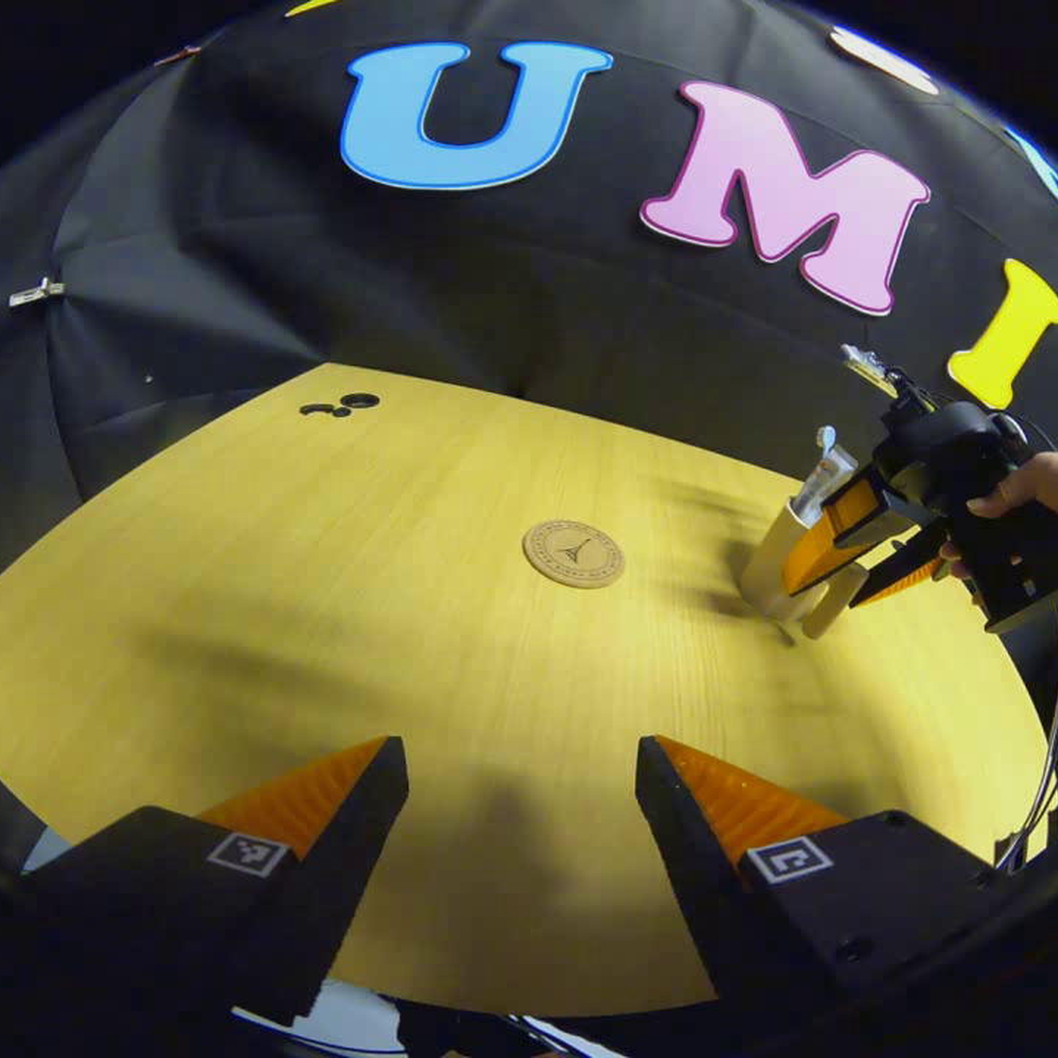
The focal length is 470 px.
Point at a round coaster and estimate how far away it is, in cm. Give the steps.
Position in the image: (572, 553)
Endpoints: (525, 537), (621, 569)
Span in the image = sqrt((621 - 525)^2 + (569 - 537)^2) = 101 px
Physical span ≈ 9.2 cm
Depth = focal length * physical span / span in the image = 470 * 9.2 / 101 = 42.8 cm
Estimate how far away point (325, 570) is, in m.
0.335
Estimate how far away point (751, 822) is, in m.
0.088
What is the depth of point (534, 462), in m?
0.543
